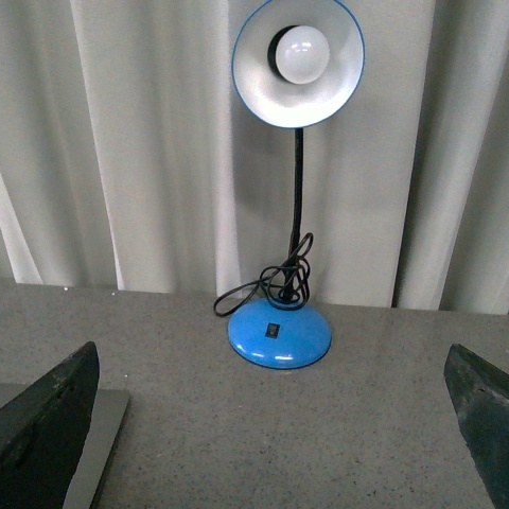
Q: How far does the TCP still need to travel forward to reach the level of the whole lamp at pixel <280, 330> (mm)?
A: That'd be 347 millimeters.
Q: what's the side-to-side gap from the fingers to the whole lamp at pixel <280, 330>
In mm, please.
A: Roughly 56 millimeters right for the whole lamp at pixel <280, 330>.
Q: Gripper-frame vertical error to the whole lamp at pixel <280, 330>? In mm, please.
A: The up/down offset of the whole lamp at pixel <280, 330> from the tool axis, in the tool frame, is 278 millimeters down.
